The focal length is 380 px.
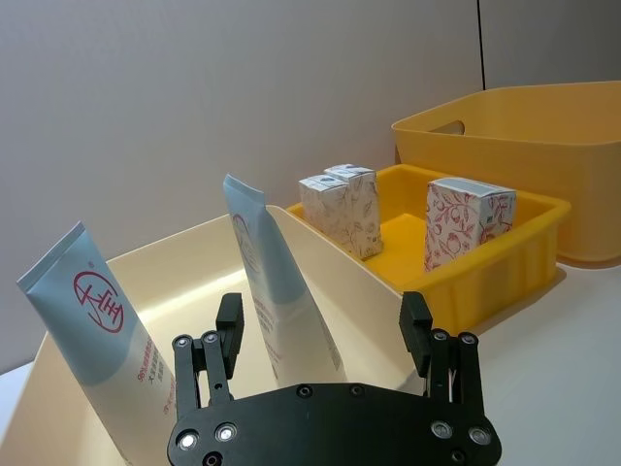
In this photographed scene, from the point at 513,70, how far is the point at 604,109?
0.575 ft

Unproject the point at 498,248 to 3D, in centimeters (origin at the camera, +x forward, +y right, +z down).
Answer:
(27.8, 13.8, 1.0)

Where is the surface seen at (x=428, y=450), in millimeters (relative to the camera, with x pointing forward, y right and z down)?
(105, 33, 60)

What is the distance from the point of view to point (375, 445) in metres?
0.107

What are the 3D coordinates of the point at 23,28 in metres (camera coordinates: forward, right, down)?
(0.350, -0.264, -0.190)

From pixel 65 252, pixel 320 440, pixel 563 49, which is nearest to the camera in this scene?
pixel 320 440

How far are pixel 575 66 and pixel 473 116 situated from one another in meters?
0.223

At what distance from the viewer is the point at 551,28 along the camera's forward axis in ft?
1.911

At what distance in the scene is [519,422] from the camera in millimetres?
232

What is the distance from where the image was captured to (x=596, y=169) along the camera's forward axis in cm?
29.1

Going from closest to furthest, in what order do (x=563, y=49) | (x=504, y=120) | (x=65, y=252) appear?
(x=65, y=252) < (x=504, y=120) < (x=563, y=49)

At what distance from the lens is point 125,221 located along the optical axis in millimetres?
434

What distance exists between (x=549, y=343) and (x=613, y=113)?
0.325 m

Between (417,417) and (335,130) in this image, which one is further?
(335,130)

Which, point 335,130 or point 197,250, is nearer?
point 197,250

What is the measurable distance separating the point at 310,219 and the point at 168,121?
192mm

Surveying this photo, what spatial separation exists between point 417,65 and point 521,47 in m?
0.190

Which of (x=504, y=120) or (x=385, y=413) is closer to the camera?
(x=385, y=413)

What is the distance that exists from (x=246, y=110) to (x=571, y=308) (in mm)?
380

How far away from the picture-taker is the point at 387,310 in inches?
10.50

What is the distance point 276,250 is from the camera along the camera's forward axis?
0.197 m

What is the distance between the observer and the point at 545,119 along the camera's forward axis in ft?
1.678

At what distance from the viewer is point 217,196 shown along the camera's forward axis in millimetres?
467
